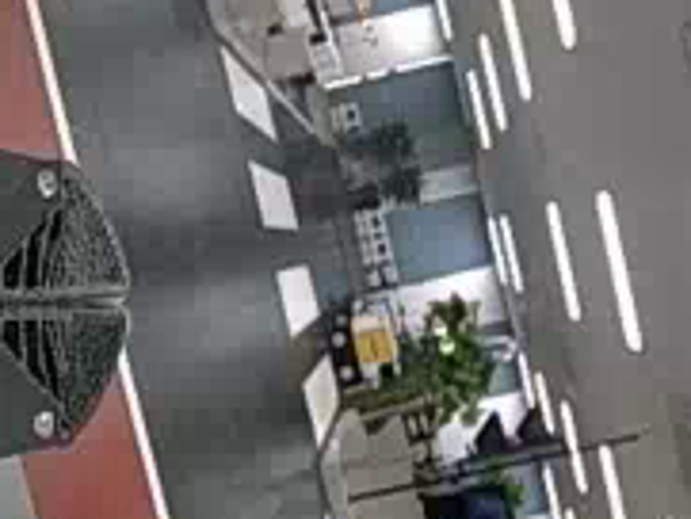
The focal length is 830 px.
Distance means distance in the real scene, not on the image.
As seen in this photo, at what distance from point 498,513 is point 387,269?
3.594 m

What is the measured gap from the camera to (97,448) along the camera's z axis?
2827mm

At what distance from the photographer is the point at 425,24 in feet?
33.787

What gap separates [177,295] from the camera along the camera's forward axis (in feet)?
13.568

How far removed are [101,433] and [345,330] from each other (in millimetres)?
6970

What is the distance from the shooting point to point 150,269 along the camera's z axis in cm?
384.1

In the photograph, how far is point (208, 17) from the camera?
261.80 inches

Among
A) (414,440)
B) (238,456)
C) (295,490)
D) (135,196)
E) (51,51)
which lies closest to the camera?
(51,51)

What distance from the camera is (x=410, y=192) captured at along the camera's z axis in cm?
1060.9

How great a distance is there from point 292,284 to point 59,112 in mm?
4479

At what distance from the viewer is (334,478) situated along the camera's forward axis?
6882 millimetres

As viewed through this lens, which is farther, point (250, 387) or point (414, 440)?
point (414, 440)

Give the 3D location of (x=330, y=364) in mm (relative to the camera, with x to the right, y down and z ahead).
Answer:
(-145, 1118, 8760)

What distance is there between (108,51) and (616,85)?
10.888 feet

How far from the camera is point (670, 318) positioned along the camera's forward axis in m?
5.489

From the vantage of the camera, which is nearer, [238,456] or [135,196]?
[135,196]

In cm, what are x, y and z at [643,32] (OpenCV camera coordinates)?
(173.8, -132.0, 476.4)

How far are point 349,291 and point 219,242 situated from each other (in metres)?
5.424

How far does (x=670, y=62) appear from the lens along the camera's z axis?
4430 millimetres

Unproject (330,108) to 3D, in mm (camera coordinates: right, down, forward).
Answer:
(-170, -1896, 10649)

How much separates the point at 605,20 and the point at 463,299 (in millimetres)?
5479

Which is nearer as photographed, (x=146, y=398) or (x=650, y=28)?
(x=146, y=398)

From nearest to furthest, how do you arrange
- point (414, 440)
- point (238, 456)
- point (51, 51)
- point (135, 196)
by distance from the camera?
point (51, 51), point (135, 196), point (238, 456), point (414, 440)
